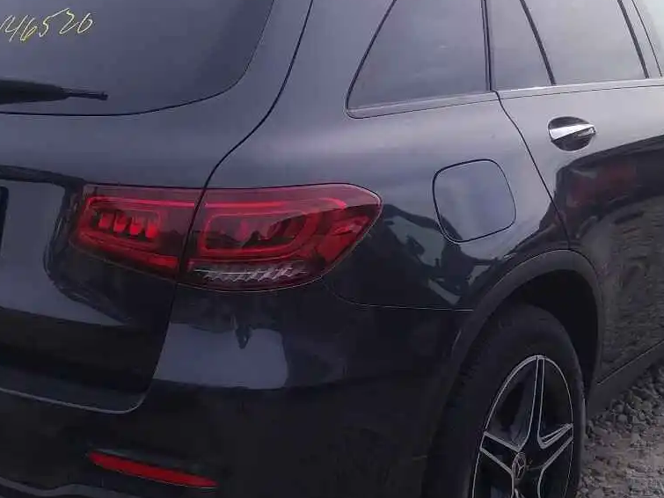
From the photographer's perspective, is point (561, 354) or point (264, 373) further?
point (561, 354)

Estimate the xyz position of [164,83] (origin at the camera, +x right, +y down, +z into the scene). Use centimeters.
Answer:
(-35, -34, 231)

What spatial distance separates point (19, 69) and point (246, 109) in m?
0.63

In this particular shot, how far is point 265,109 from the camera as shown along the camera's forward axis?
2233 mm

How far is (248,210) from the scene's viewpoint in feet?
6.91

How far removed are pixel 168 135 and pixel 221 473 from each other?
665 mm

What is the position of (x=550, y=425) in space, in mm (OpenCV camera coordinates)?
(569, 460, 2933)

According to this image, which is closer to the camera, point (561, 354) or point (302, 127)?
point (302, 127)

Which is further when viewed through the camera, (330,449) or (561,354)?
(561,354)

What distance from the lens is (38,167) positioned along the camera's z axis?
226 centimetres

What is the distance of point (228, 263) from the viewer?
82.8 inches

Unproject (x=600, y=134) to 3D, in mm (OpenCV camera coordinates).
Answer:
(736, -315, 3072)

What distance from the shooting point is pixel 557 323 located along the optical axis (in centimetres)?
286

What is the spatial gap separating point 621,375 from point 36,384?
1865 millimetres

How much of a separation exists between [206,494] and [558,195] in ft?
3.98

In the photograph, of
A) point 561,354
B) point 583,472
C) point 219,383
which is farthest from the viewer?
point 583,472

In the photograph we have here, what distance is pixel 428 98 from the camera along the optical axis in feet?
8.54

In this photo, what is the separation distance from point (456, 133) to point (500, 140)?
171mm

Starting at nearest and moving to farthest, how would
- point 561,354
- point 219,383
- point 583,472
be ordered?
point 219,383 → point 561,354 → point 583,472

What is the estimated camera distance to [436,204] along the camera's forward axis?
2.39 metres

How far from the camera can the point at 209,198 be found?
2.11m

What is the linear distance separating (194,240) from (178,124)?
0.26 meters

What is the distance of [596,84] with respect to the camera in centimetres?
325
